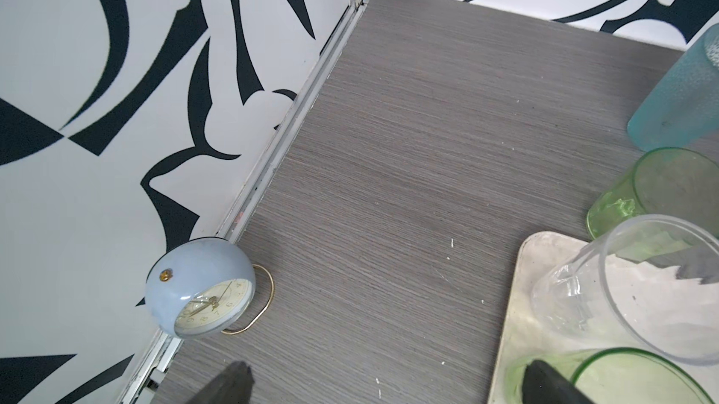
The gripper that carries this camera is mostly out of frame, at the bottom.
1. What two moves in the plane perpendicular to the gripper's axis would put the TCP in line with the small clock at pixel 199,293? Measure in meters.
The sideways and vertical offset from the gripper's axis to the small clock at pixel 199,293 is 0.155 m left and 0.076 m down.
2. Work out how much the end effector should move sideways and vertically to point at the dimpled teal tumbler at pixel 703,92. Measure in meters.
Approximately 0.307 m right and 0.064 m up.
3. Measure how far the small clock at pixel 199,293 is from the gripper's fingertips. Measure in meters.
The fingertips are 0.214 m from the small clock at pixel 199,293.
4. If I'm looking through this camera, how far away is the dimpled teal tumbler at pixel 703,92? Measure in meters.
Around 0.272 m.
